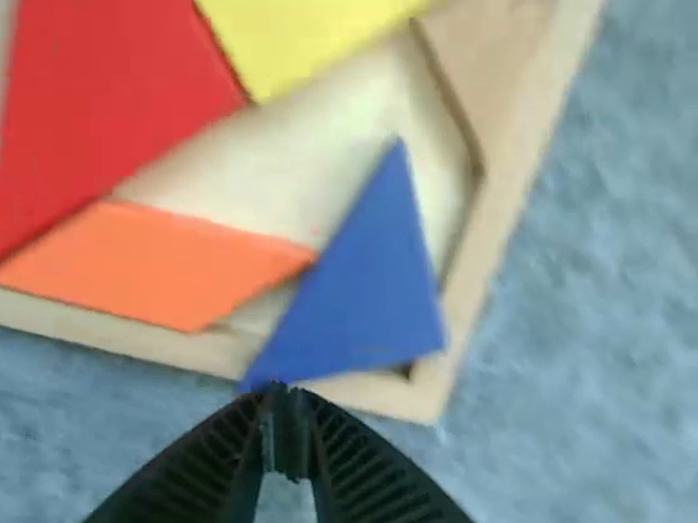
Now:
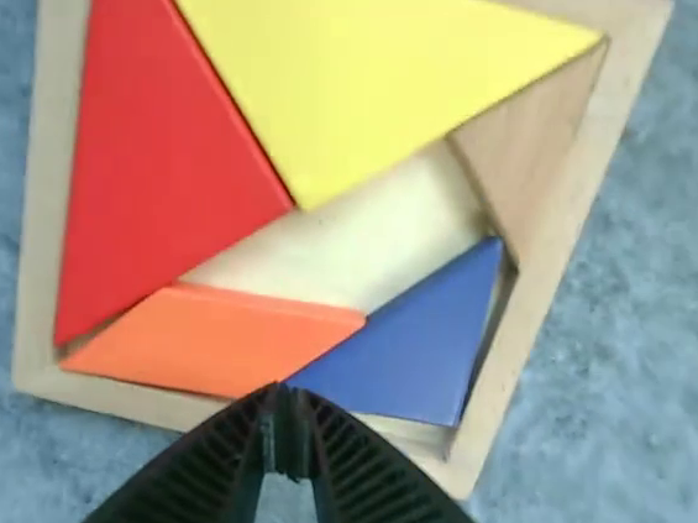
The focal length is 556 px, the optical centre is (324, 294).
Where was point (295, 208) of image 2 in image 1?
[248, 101]
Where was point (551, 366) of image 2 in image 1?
[523, 276]
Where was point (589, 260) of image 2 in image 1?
[566, 160]
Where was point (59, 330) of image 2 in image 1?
out of view
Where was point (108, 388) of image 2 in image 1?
[45, 308]
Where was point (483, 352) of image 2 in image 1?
[452, 261]
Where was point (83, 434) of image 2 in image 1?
[23, 363]
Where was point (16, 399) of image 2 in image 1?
out of view
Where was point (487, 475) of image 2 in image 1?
[458, 399]
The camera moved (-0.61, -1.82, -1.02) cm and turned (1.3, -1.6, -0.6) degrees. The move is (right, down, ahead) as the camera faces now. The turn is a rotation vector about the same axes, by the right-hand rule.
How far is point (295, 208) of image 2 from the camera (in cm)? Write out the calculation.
In image 1: (248, 101)
Lens distortion: small
Without the rotation = (248, 101) rotated by (-1.3, 1.6, 0.6) degrees = (266, 115)
Parallax in y = 115 - 208 = -93 px
Pixels from centre = 115 - 294 = -179 px
Depth = (focal length * move down - pixels from centre * move ahead) / parallax = (556 * (-1.82) - (-179) * (-1.02)) / (-93) = (-1011.92 - 182.58) / (-93) = -1194.5 / (-93) = 12.8 cm
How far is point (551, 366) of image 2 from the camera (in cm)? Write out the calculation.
In image 1: (523, 276)
Lens distortion: small
Without the rotation = (523, 276) rotated by (-1.3, 1.6, 0.6) degrees = (541, 291)
Parallax in y = 291 - 366 = -75 px
Pixels from centre = 291 - 294 = -3 px
Depth = (focal length * move down - pixels from centre * move ahead) / parallax = (556 * (-1.82) - (-3) * (-1.02)) / (-75) = (-1011.92 - 3.06) / (-75) = -1014.98 / (-75) = 13.5 cm
